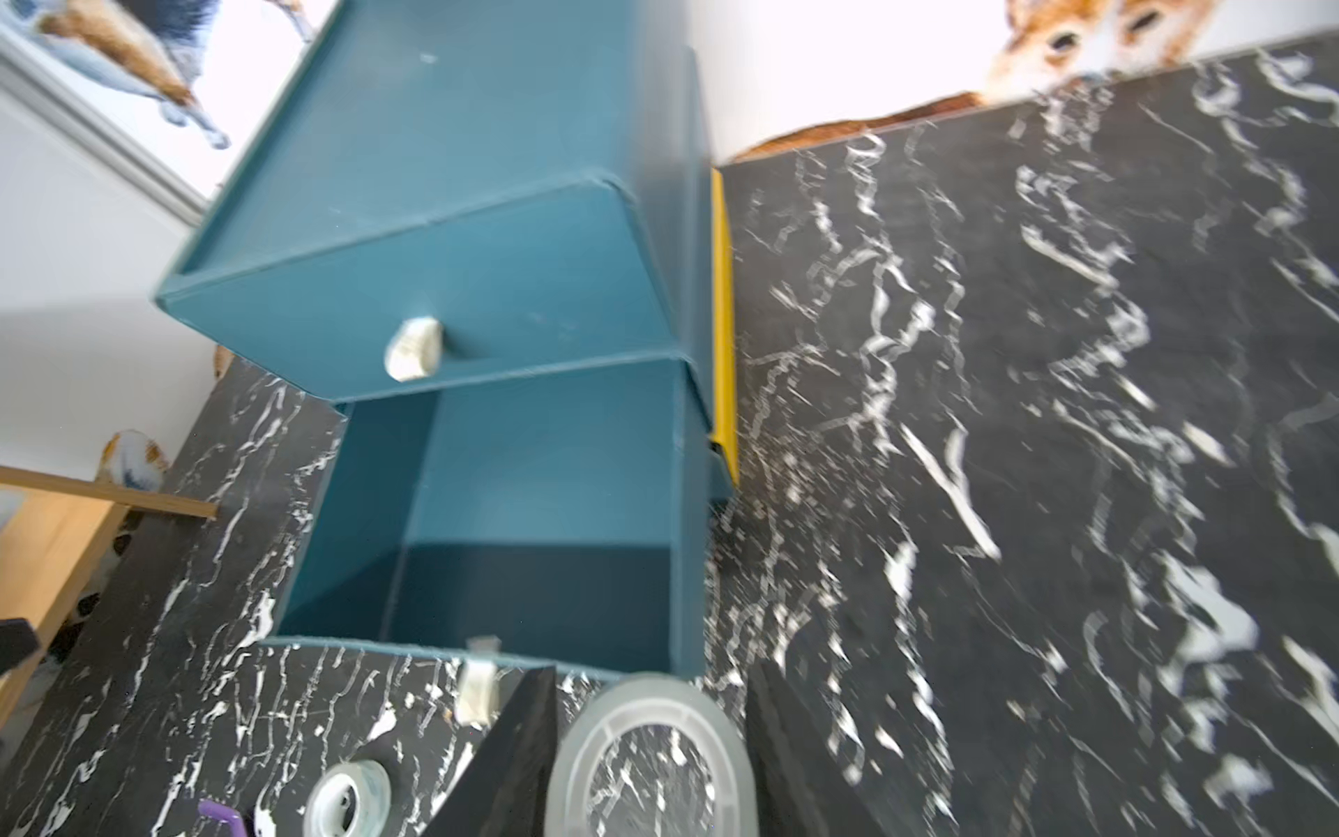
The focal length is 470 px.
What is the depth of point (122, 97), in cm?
48.9
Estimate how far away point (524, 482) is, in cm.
26.5
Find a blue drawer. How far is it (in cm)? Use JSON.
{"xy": [513, 518], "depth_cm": 25.9}
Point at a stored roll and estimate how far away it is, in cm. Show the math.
Position in the image: (351, 794)
Endpoints: (308, 798), (390, 798)
Size in the image = 390 − 308 = 82 px
Actual size ≈ 5.1 cm
Distance = focal length × actual size / size in the image = 470 × 5.1 / 82 = 29.2 cm
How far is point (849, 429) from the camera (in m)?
0.302
